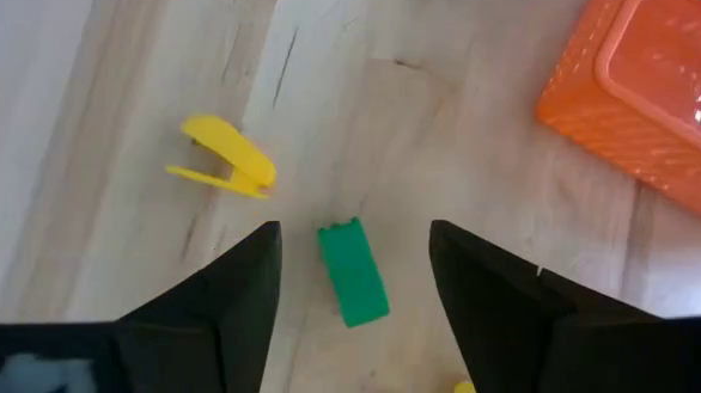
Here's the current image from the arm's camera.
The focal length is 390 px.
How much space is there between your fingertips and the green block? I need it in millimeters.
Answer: 37
